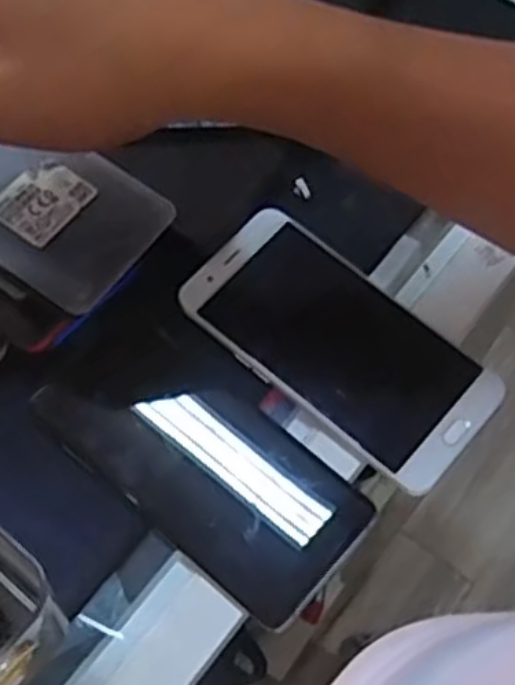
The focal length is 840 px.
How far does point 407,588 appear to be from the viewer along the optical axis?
1.371 m

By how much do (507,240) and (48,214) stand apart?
204 millimetres

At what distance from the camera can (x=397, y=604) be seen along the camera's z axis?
1364mm

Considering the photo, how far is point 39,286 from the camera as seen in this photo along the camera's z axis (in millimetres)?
378

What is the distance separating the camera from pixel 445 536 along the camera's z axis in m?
1.401

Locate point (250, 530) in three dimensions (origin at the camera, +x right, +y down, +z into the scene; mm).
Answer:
(-3, 83, 364)

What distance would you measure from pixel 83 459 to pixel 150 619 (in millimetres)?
79

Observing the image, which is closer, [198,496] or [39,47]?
[39,47]

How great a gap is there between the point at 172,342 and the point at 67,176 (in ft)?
0.302

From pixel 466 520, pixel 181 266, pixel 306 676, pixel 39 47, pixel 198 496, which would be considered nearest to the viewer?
pixel 39 47

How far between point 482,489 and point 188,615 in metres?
1.191

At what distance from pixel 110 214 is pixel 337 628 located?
3.646 feet

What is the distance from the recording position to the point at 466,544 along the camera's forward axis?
139.7 cm

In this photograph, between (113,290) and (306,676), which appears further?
(306,676)

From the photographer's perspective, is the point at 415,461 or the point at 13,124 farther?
the point at 415,461

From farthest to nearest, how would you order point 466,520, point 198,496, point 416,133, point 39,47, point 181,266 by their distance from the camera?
1. point 466,520
2. point 181,266
3. point 198,496
4. point 416,133
5. point 39,47

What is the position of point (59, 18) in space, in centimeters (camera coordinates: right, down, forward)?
(-6.4, -10.5, 28.0)

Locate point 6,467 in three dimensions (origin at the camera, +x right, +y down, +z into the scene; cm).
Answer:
(-11.6, 5.8, 38.3)

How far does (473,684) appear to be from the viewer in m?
0.296

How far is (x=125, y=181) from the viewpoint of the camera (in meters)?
0.403

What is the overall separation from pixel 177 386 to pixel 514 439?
3.959 feet

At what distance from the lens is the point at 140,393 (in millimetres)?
394

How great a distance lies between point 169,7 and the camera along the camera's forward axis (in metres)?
0.285
